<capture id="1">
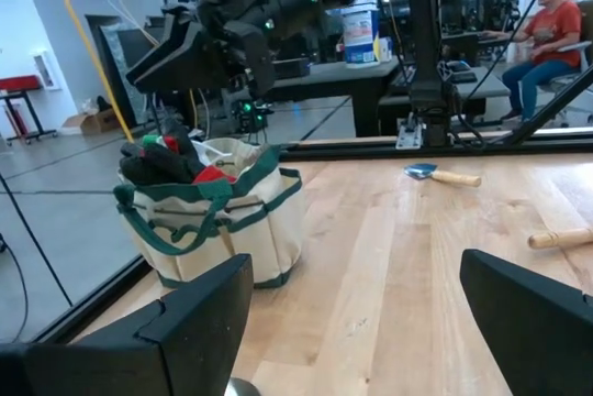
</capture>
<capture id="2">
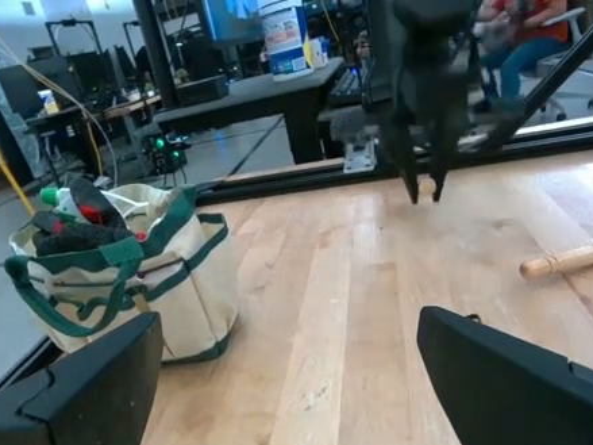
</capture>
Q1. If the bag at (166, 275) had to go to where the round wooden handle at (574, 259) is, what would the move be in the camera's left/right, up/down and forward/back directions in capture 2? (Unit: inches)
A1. 13.7 inches to the right, 0.4 inches up, 2.0 inches forward

